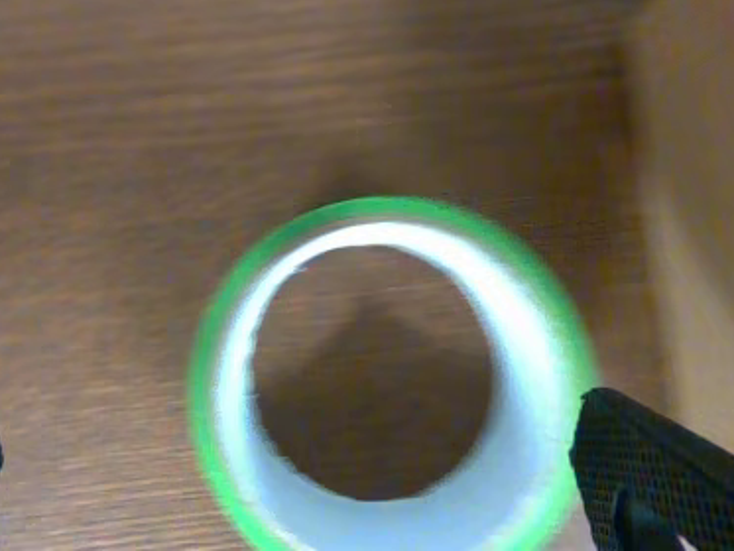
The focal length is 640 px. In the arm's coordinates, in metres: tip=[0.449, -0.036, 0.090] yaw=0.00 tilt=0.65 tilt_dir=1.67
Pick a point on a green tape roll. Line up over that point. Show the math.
Green tape roll: at (496, 504)
Going straight down, the gripper lands at: (317, 373)
Offset right in the picture ≈ 0.044 m
Offset up in the picture ≈ -0.027 m
Picture right, in the arm's axes = (cos(yaw), sin(yaw)) = (cos(0.00), sin(0.00)) = (1.000, 0.000)
Picture up, in the arm's axes = (-sin(yaw), cos(yaw)) = (0.000, 1.000)
Move = offset right × picture right + offset up × picture up = 0.044 × (1.000, 0.000) + (-0.027) × (0.000, 1.000) = (0.044, -0.027) m
Goal = tip + move = (0.449, -0.036) + (0.044, -0.027) = (0.493, -0.063) m
Length of the move = √(0.044² + (-0.027)²) = 0.052 m
Lined up to begin with (within 0.02 m)? 0.052 ≥ 0.02, so no
